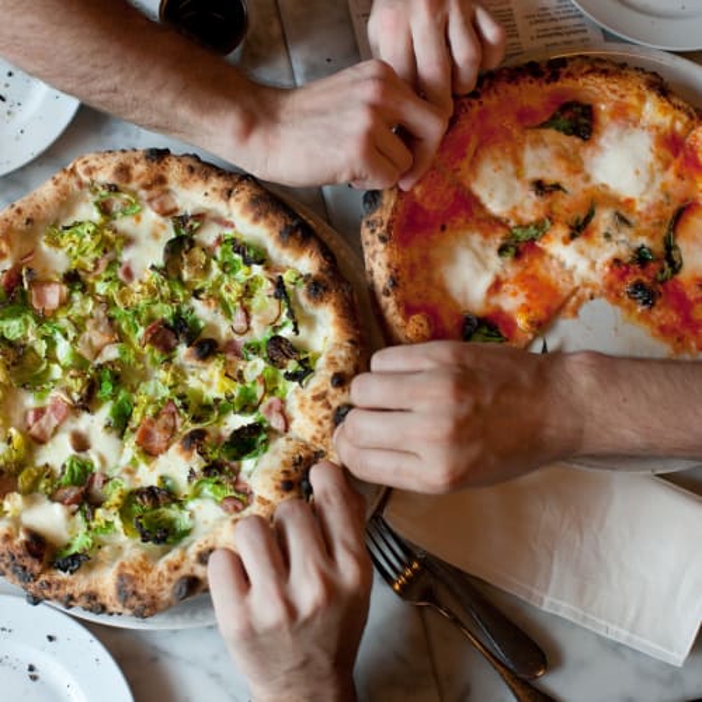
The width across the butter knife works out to 1.9 centimetres.
